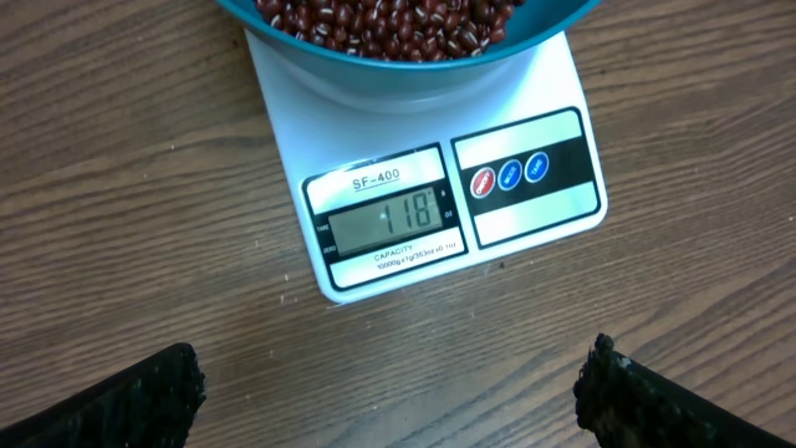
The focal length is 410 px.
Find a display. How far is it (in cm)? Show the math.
Location: (399, 217)
Opposite edges: (333, 236), (437, 206)
Apparent span = √((437 - 333)² + (236 - 206)²) = 108 px
Real span ≈ 5.2 cm
Depth = focal length · real span / apparent span = 410 · 5.2 / 108 = 19.7 cm
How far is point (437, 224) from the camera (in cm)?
19.8
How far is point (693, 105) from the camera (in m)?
0.23
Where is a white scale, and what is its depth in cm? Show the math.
Location: (443, 182)
Opposite edges: (286, 172), (581, 89)
Apparent span = √((581 - 286)² + (172 - 89)²) = 306 px
Real span ≈ 15.1 cm
Depth = focal length · real span / apparent span = 410 · 15.1 / 306 = 20.2 cm
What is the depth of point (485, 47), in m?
0.17
